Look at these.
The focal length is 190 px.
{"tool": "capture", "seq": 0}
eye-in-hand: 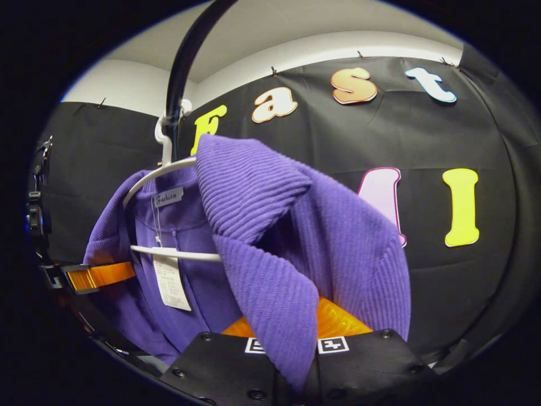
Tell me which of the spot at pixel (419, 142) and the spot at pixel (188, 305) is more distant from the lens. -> spot at pixel (419, 142)
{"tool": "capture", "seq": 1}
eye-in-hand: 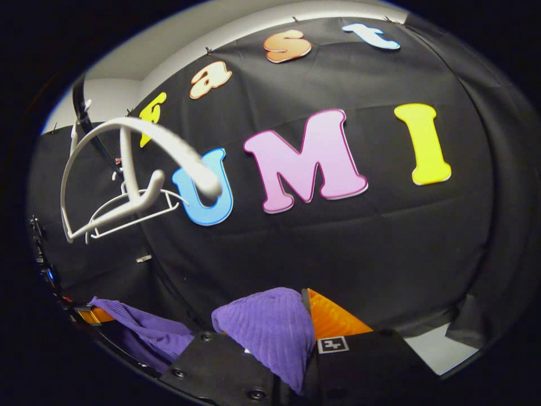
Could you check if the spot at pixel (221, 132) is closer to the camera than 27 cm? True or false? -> False.
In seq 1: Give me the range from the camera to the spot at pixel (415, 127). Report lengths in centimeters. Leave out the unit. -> 33.5
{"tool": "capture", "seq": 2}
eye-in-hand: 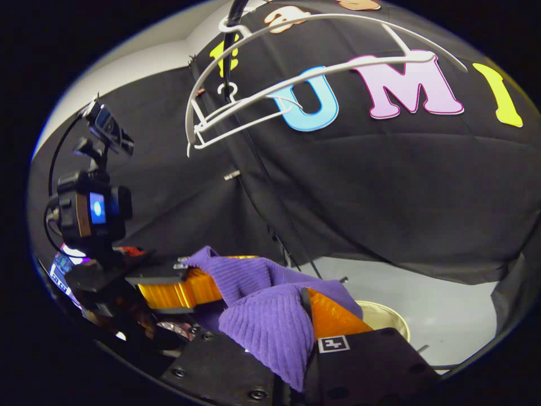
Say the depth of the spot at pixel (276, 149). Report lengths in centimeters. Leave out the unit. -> 87.2
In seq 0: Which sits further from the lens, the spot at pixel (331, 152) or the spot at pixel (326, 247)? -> spot at pixel (331, 152)
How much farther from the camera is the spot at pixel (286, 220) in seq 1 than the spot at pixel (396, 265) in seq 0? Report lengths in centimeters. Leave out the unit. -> 46.7
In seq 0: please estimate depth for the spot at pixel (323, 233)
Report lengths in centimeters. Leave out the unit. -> 9.8
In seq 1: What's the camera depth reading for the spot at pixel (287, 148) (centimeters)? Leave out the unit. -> 49.6
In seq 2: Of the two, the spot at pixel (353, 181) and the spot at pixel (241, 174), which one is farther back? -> spot at pixel (241, 174)
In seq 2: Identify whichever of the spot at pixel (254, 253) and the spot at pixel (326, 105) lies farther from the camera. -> spot at pixel (254, 253)
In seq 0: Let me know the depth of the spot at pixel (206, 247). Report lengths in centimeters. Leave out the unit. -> 15.5
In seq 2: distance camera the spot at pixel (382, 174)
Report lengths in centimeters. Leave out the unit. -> 57.5
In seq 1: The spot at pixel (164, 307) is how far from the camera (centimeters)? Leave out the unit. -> 79.3
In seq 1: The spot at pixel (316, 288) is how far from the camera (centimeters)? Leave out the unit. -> 55.6
